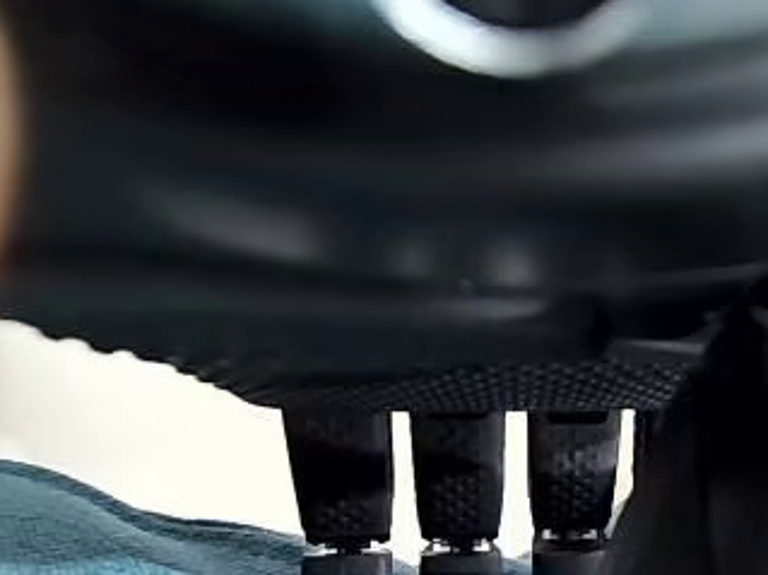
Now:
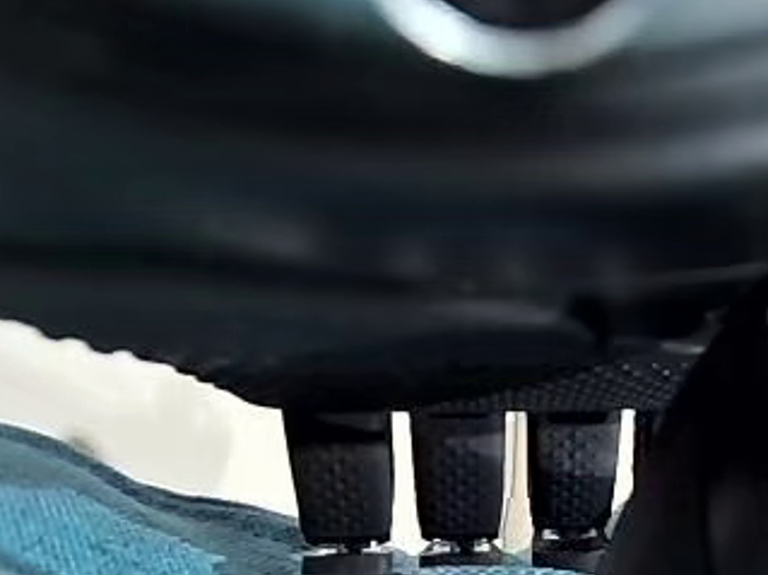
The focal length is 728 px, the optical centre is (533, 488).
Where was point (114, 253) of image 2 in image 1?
on the gripper
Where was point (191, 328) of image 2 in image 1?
on the gripper
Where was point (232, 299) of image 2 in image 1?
on the gripper
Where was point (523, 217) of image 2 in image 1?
on the gripper
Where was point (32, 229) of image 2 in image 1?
on the gripper
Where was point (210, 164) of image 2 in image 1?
on the gripper
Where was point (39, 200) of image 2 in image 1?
on the gripper
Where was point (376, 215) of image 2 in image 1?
on the gripper
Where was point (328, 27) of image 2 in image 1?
on the gripper
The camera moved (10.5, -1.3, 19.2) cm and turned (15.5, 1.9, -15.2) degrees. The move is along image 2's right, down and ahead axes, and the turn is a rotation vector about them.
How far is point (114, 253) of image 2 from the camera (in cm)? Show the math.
In image 1: it moves with the camera, so can't triangulate
Estimated depth ≈ 7.3 cm
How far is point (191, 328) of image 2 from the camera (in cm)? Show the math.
In image 1: it moves with the camera, so can't triangulate
Estimated depth ≈ 8.3 cm
